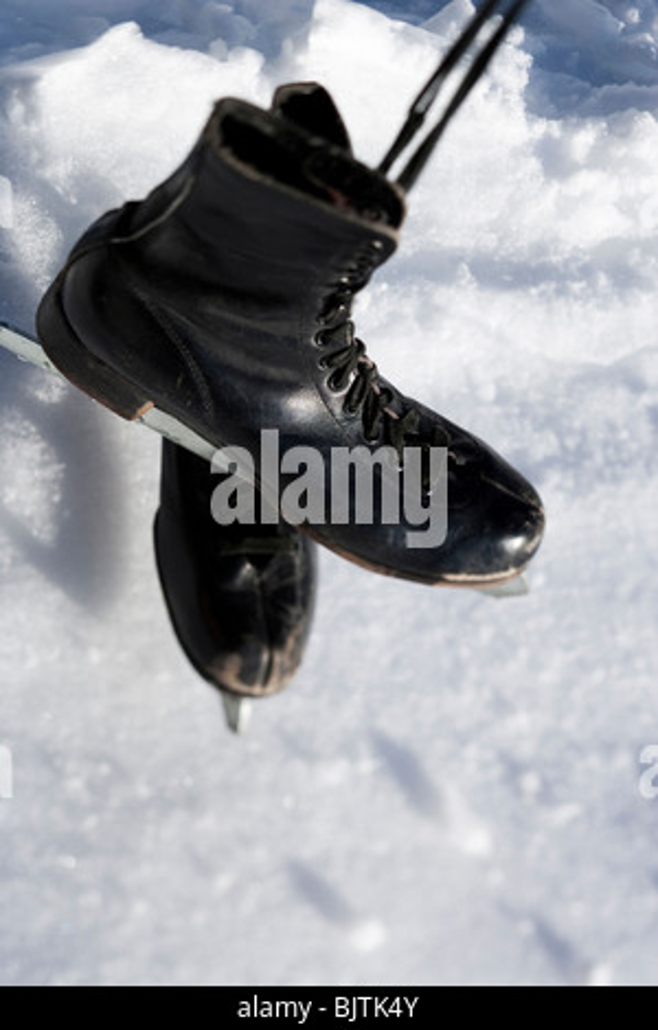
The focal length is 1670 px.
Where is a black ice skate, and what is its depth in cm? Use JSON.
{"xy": [231, 588], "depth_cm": 88.9}
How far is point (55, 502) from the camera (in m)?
0.99
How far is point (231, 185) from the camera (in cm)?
77.9
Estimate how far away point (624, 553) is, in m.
1.08
